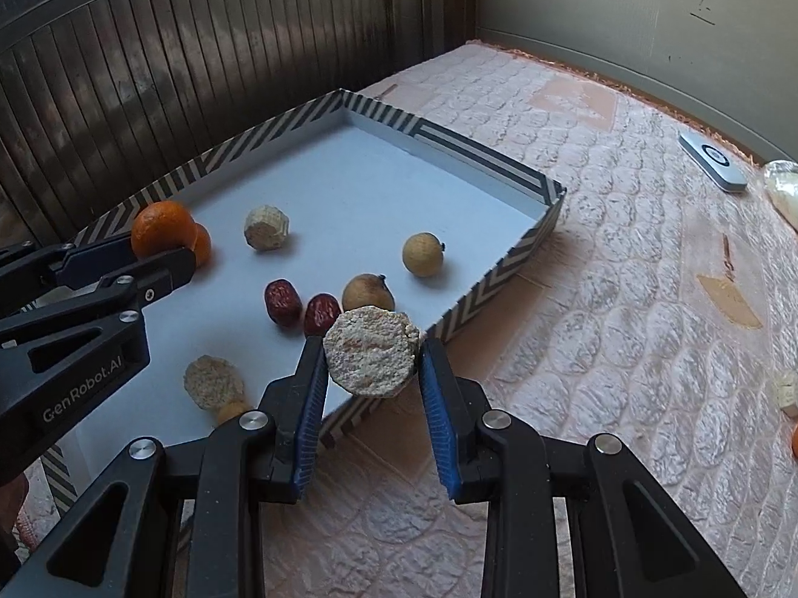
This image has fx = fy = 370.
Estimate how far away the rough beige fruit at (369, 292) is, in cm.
17.7
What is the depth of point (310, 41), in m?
0.46
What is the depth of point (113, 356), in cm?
8.9
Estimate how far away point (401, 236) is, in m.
0.24
